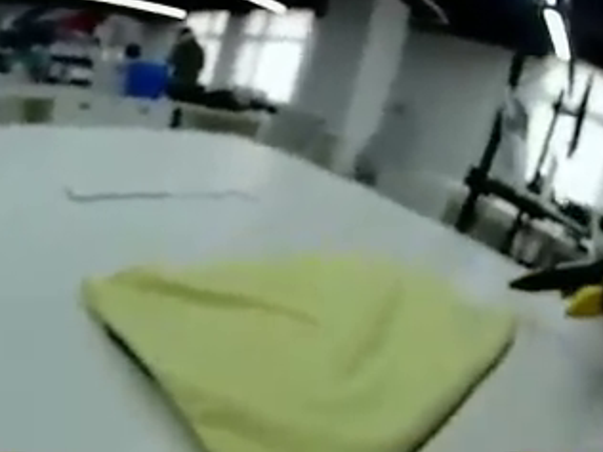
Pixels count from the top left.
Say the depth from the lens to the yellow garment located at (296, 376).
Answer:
221 millimeters.
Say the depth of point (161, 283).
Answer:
267 millimeters.
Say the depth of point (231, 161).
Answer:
856 millimeters.
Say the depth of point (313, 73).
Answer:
4482 millimeters.
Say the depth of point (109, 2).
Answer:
5224 millimeters.
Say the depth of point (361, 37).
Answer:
4083 millimeters.
